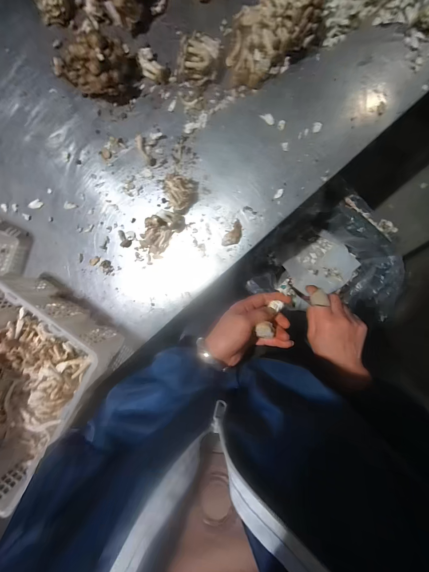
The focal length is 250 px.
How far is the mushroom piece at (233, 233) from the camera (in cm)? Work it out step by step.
Opposite edges: (240, 222), (223, 246)
True size ~ 7.1 cm
Apparent size = sqrt((240 - 223)**2 + (246 - 222)**2) = 29 px
Distance = focal length * true size / apparent size = 250 * 7.1 / 29 = 61.2 cm
